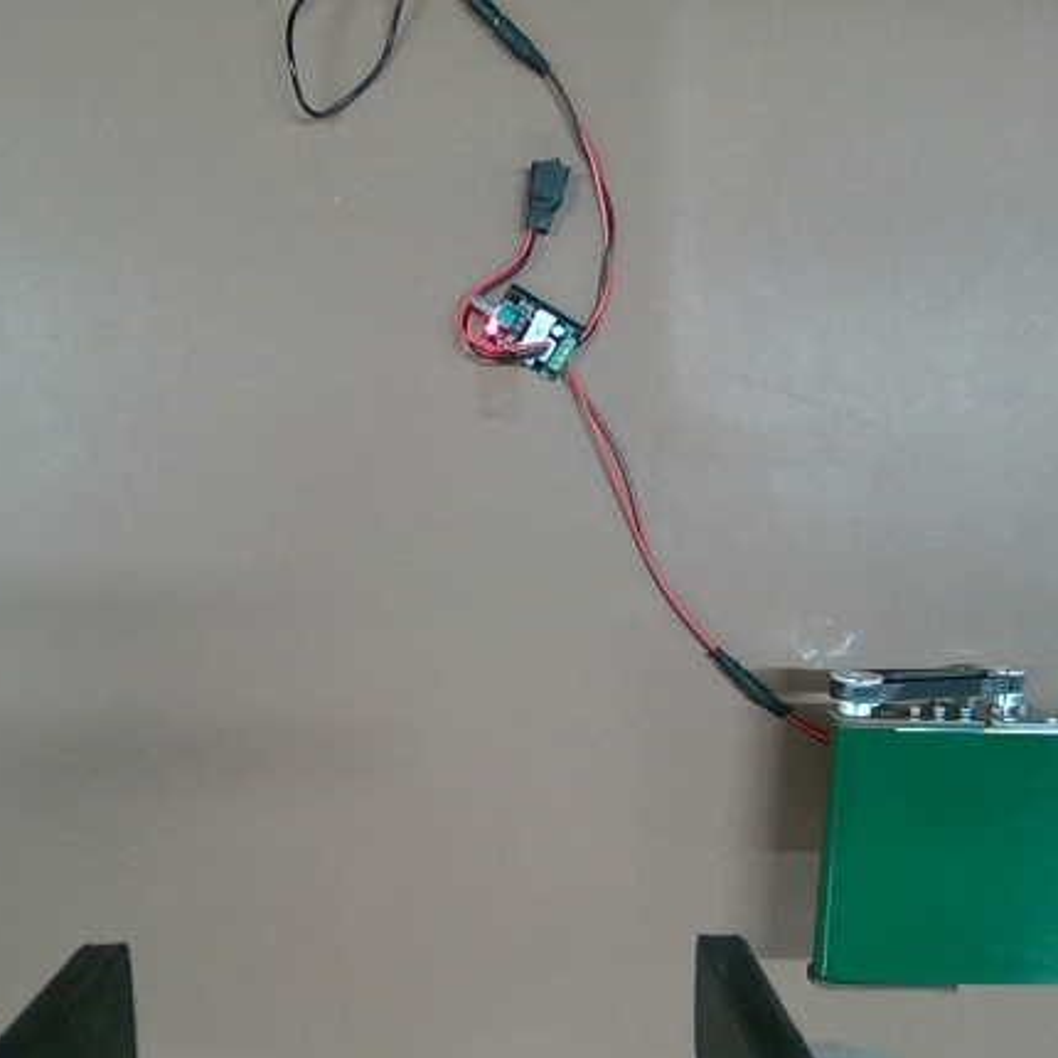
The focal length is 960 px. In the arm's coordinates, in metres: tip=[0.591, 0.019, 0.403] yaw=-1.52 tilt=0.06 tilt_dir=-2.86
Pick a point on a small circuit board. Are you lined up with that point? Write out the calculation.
Small circuit board: at (525, 321)
Where the gripper would land: (453, 602)
Gap right in the picture ≈ 0.045 m
Gap up in the picture ≈ 0.161 m
Picture right, in the arm's axes = (cos(yaw), sin(yaw)) = (cos(-1.52), sin(-1.52)) = (0.051, -0.999)
Picture up, in the arm's axes = (-sin(yaw), cos(yaw)) = (0.999, 0.051)
Move = gap right × picture right + gap up × picture up = 0.045 × (0.051, -0.999) + 0.161 × (0.999, 0.051) = (0.163, -0.037) m
New position = tip + move = (0.591, 0.019) + (0.163, -0.037) = (0.754, -0.018) m
Distance to move = √(0.163² + (-0.037)²) = 0.167 m
Lined up (within 0.02 m)? 0.167 ≥ 0.02, so no
